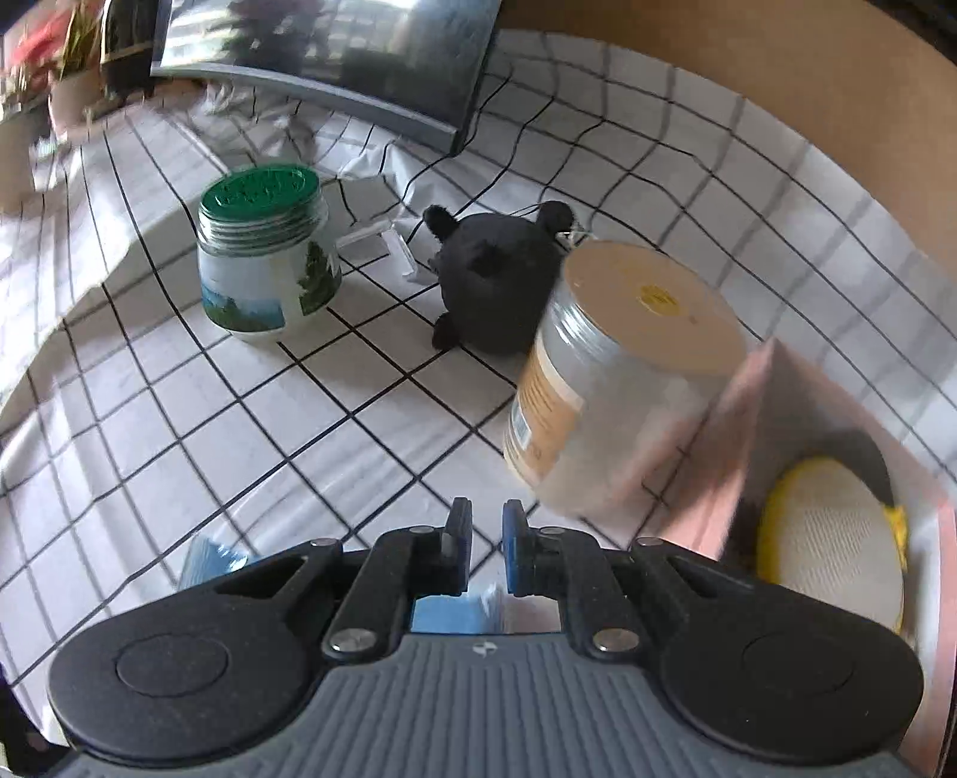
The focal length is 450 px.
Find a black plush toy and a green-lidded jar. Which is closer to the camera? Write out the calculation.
Black plush toy: pixel (496, 266), depth ≈ 21.5 cm
Green-lidded jar: pixel (270, 269), depth ≈ 18.4 cm
Depths: 18.4 < 21.5
Closer to the camera: green-lidded jar
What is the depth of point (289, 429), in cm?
19.9
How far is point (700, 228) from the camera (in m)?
0.269
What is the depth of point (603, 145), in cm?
27.4
